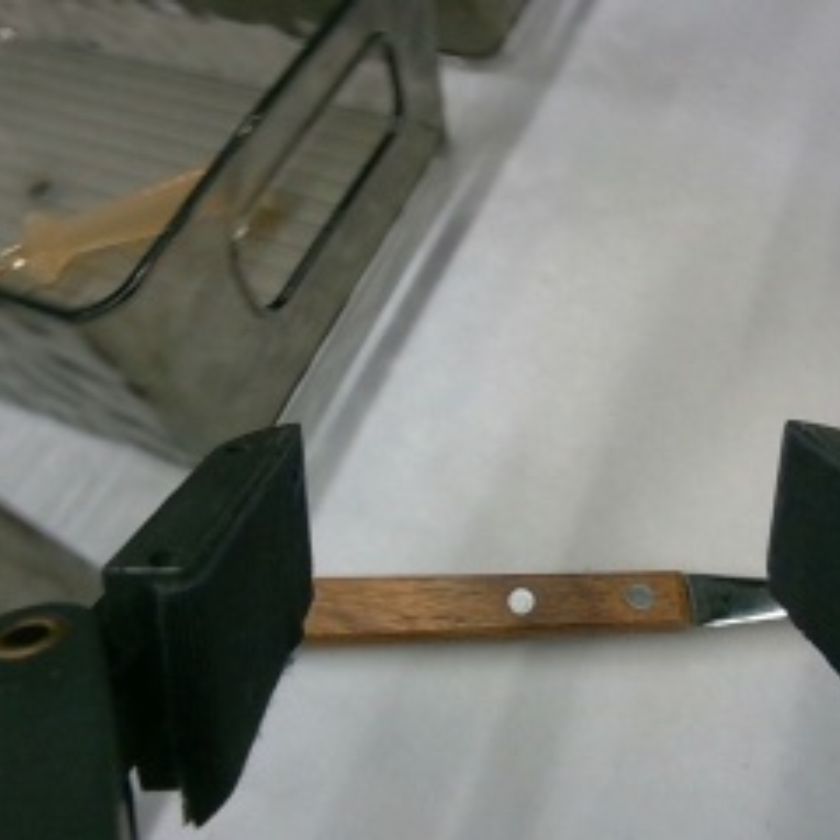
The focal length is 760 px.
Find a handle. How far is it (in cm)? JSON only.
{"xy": [442, 607], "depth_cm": 17.7}
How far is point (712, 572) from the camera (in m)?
0.187
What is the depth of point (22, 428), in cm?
22.1
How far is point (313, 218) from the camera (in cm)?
25.2
